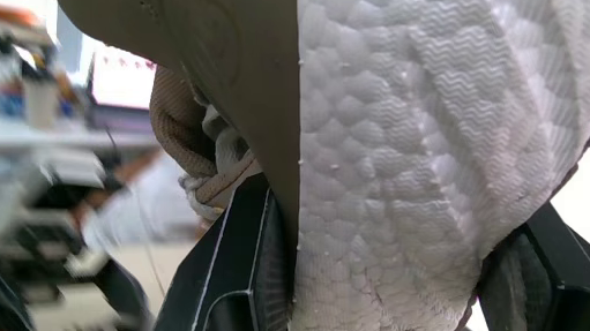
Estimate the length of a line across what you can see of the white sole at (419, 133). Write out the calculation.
True size ≈ 4.0 cm
Endpoints: (302, 132), (589, 135)
Size in pixels = √((589 - 302)² + (135 - 132)²) = 287 px
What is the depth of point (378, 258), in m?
0.07
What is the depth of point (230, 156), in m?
0.12
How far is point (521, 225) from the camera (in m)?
0.07
